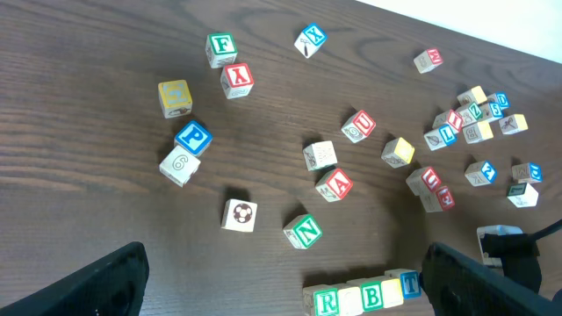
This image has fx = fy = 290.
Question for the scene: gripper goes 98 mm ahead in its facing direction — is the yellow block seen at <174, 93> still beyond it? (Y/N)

Y.

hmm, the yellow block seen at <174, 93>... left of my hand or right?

Left.

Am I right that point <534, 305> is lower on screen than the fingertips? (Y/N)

Y.

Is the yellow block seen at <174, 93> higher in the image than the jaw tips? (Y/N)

Y.

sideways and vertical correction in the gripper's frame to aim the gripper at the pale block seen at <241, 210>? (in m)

Left 0.045 m, then down 0.112 m.

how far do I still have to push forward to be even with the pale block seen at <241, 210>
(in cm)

17.8 cm.

